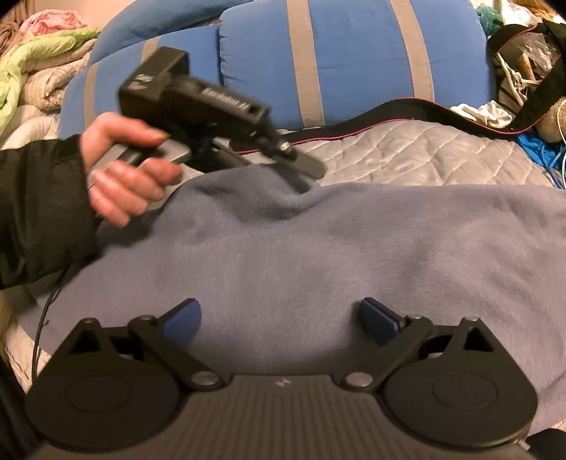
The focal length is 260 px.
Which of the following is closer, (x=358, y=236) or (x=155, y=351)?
(x=155, y=351)

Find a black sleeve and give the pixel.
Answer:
(39,209)

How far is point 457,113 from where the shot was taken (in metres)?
0.34

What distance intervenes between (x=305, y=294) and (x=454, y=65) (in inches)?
20.36

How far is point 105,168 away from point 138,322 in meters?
0.16

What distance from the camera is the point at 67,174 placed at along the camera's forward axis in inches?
6.58

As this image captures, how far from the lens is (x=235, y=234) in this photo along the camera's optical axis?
0.21m

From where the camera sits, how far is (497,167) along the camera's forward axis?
257mm

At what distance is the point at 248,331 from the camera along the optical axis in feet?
0.49

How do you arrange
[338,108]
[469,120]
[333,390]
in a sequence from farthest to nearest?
[338,108] > [469,120] > [333,390]

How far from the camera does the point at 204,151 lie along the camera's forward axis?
0.730ft

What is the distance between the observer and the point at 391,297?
0.15 metres

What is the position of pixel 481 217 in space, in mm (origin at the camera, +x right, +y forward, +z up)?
(151, 156, 17)

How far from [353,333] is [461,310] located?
0.215 feet

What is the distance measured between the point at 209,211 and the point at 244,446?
199 millimetres

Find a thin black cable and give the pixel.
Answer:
(42, 320)

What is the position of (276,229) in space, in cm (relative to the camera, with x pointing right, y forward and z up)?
(-0.4, 20.4, 0.8)

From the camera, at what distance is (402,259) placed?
16.1cm

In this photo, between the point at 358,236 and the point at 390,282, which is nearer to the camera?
the point at 390,282
